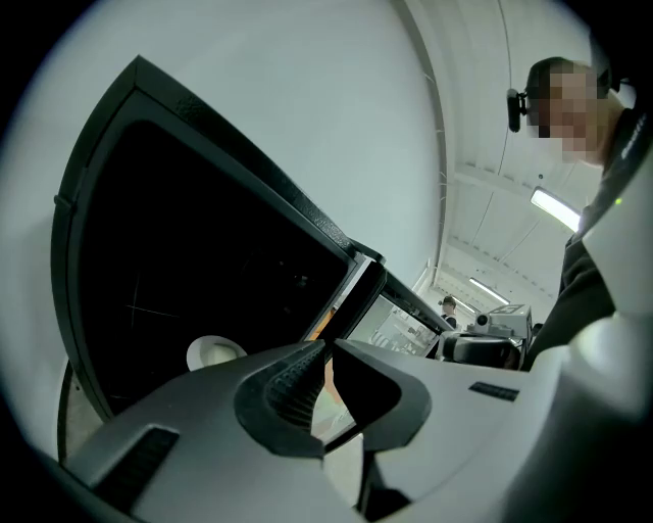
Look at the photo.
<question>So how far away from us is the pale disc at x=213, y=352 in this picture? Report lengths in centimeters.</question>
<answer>24.9</answer>
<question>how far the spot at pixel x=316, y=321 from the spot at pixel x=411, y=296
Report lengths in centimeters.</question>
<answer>19.6</answer>
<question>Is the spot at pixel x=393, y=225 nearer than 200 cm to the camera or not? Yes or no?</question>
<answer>Yes</answer>
